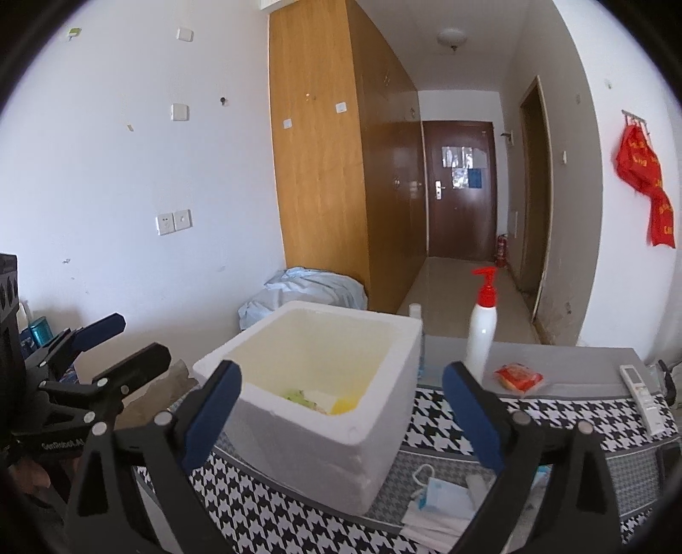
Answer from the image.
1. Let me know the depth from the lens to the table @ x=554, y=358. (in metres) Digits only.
0.37
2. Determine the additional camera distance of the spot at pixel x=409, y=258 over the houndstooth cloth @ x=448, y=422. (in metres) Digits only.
2.24
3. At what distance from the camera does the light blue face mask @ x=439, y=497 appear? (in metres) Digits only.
0.18
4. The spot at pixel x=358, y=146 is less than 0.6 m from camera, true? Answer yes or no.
No
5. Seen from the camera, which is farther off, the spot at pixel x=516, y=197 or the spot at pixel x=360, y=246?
spot at pixel x=516, y=197
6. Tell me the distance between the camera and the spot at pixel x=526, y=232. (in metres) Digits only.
2.11
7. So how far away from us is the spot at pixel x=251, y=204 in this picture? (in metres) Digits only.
1.37
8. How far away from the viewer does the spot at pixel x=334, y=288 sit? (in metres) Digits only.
1.40
